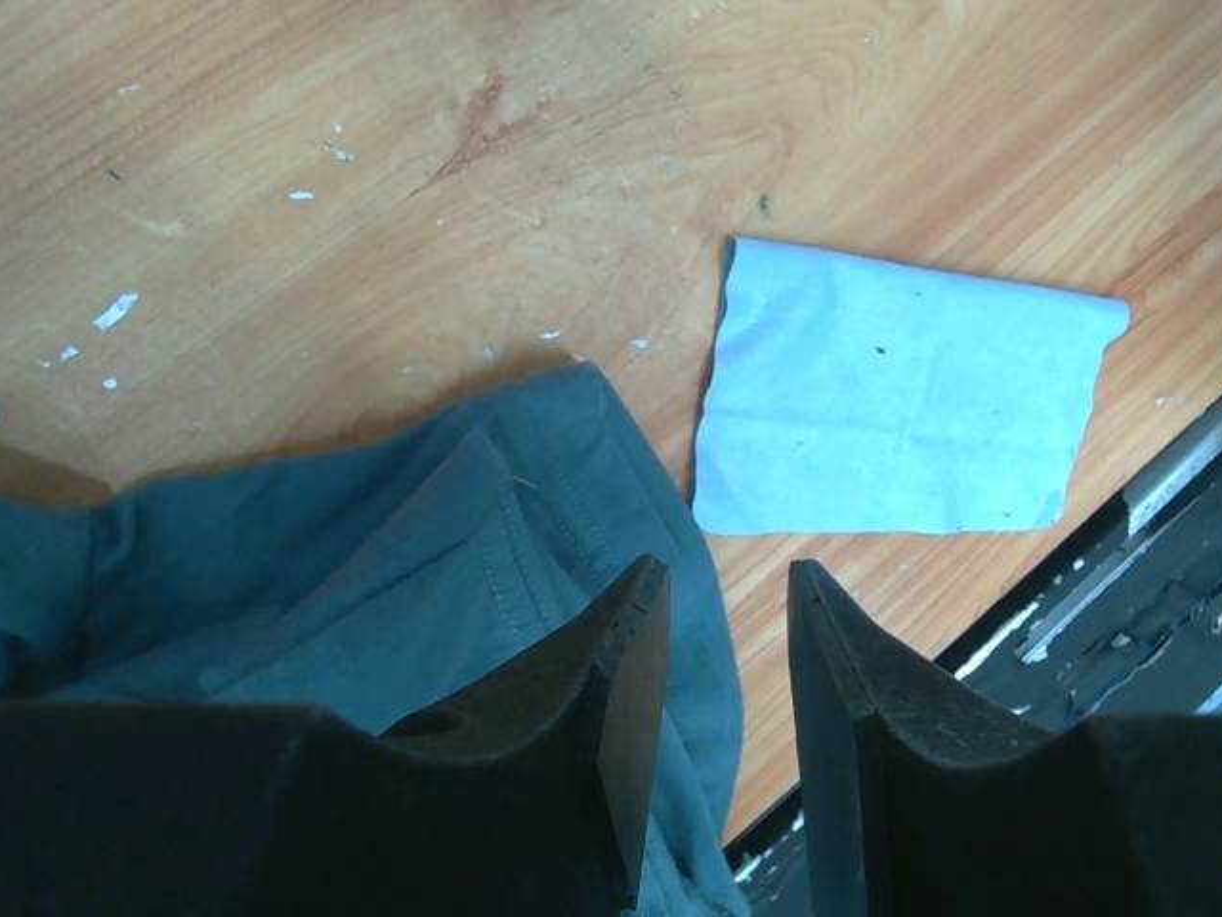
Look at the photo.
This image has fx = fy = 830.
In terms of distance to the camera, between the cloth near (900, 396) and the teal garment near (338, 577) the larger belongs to the cloth.
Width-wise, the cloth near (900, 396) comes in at 2.9 inches.
